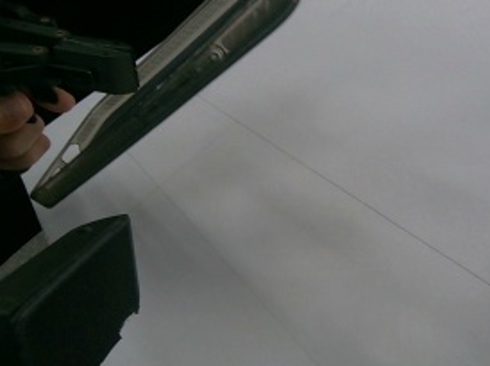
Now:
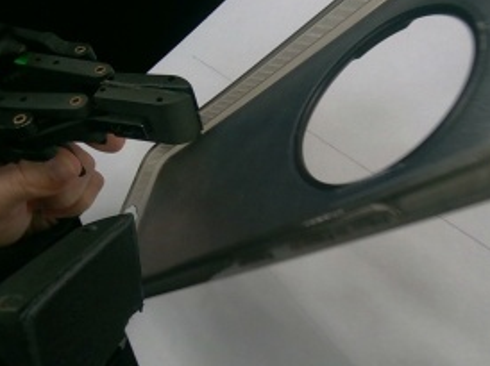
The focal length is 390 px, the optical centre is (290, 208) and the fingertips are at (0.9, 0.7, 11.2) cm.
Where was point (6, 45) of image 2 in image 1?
out of view
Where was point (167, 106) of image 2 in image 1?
[111, 59]
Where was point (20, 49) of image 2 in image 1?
out of view
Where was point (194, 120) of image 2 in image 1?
[132, 75]
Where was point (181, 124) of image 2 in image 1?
[122, 76]
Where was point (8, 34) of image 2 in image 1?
out of view
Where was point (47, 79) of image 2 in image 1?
[14, 36]
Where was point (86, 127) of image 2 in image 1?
[43, 73]
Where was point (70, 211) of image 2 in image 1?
[17, 163]
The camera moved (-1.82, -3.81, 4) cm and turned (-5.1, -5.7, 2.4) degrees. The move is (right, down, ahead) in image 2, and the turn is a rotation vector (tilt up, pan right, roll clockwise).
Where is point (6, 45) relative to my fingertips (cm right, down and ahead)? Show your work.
Same point in image 1: out of view, so can't triangulate
Estimated depth ≈ 17.5 cm
Right of the camera ≈ -12.9 cm
Down from the camera ≈ -7.4 cm
From the fingertips = (right, down, depth) − fingertips = (-12.9, -7.4, 17.5) − (0.9, 0.7, 11.2) = (-13.8, -8.1, 6.3) cm
Between the fingers? no
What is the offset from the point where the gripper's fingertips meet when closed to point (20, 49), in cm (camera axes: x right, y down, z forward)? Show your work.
Same point in image 1: out of view, so can't triangulate
Estimated depth ≈ 17.9 cm
Right of the camera = (x − centre x) × depth ÷ focal length = (20 − 290) × 17.9 ÷ 390 = -12.4 cm
Down from the camera = (y − centre y) × depth ÷ focal length = (49 − 208) × 17.9 ÷ 390 = -7.3 cm
From the fingertips = (right, down, depth) − fingertips = (-12.4, -7.3, 17.9) − (0.9, 0.7, 11.2) = (-13.3, -8.0, 6.7) cm
Between the fingers? no
